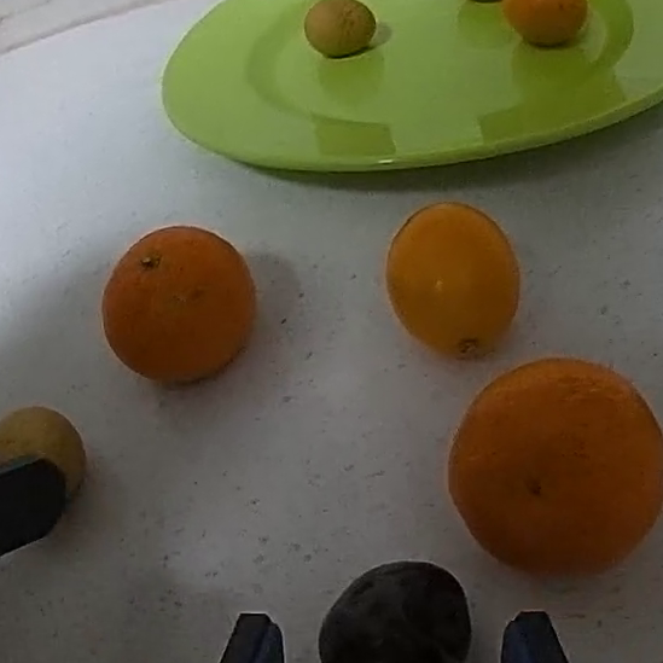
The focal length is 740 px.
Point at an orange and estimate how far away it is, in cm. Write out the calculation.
Location: (558, 460)
Opposite edges: (557, 359), (557, 573)
Size in pixels = 573 − 359 = 214 px
Actual size ≈ 3.8 cm
Distance = focal length × actual size ÷ size in pixels = 740 × 3.8 ÷ 214 = 13.1 cm
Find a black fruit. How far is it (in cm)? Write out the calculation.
Location: (396, 635)
Opposite edges: (319, 637), (470, 637)
Size in pixels = 470 − 319 = 151 px
Actual size ≈ 2.7 cm
Distance = focal length × actual size ÷ size in pixels = 740 × 2.7 ÷ 151 = 13.2 cm
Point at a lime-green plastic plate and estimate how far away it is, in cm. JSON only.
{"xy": [443, 89], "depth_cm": 24.1}
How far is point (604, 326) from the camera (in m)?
0.176
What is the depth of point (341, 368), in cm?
18.3
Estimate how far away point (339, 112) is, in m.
0.244
